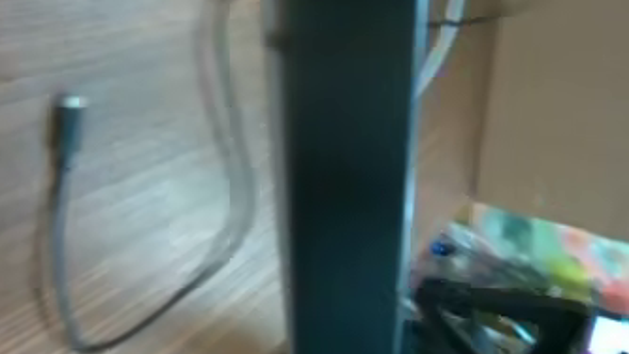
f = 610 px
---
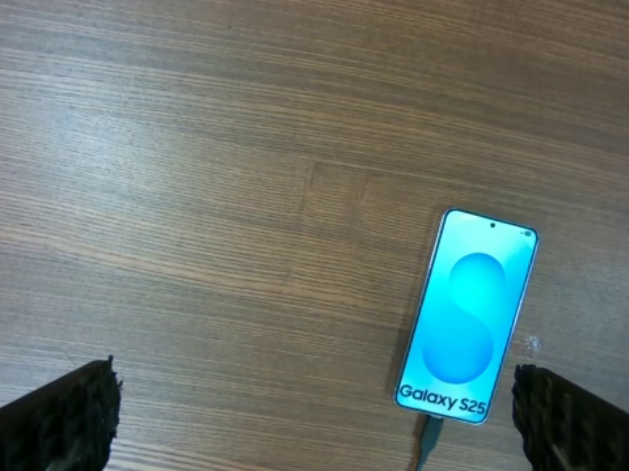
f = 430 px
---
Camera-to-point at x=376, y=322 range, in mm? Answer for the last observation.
304
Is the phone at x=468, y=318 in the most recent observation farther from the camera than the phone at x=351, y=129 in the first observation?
yes
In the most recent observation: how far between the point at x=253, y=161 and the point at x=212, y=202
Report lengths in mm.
40
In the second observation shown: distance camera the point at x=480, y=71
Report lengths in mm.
295
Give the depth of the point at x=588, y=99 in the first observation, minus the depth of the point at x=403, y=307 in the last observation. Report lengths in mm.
566
